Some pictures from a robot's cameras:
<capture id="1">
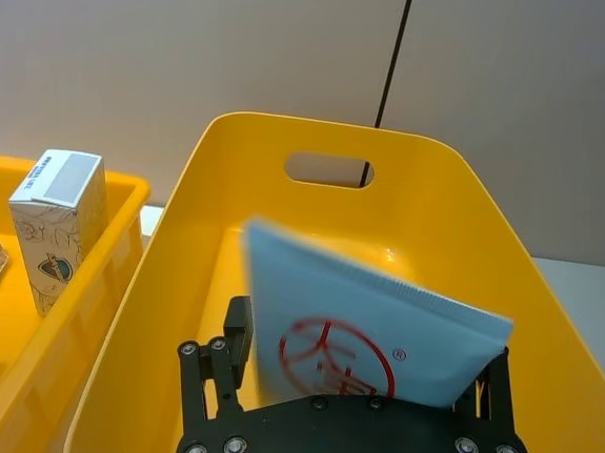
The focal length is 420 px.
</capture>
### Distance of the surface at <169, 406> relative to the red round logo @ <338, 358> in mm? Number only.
130

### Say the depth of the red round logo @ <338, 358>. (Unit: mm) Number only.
127

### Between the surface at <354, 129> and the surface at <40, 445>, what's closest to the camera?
surface at <40, 445>

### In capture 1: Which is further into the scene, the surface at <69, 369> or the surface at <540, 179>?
surface at <540, 179>

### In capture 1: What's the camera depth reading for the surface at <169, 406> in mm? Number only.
215

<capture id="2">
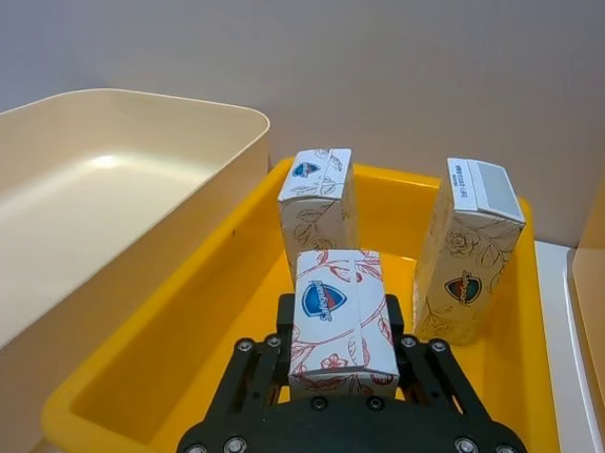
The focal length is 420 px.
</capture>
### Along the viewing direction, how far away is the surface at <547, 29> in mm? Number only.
275

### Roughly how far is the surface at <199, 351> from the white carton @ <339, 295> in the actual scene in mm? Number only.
122

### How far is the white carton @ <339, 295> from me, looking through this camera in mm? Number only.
153

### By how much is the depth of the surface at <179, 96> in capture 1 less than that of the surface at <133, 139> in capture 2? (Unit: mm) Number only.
114

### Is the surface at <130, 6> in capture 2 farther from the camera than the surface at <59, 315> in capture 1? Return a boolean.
true

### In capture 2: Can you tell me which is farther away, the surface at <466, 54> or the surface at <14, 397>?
surface at <466, 54>

